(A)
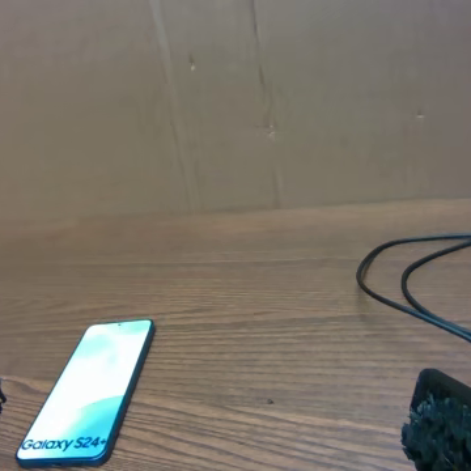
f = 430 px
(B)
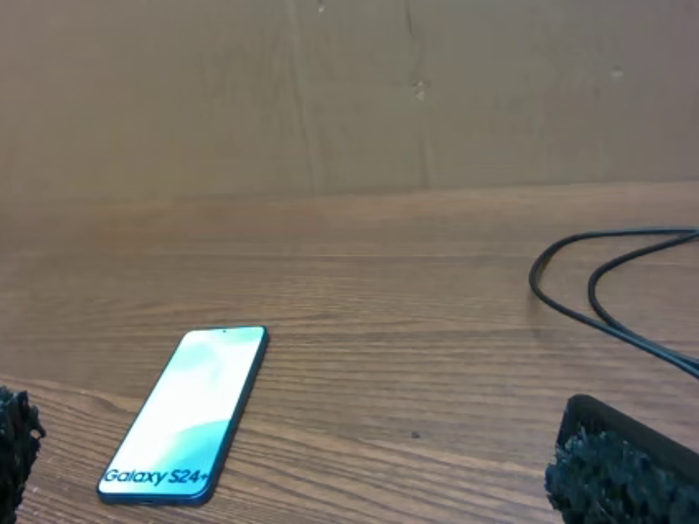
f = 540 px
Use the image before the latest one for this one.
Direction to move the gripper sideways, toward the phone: left.
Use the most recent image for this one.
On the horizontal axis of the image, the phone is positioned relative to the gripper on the left.
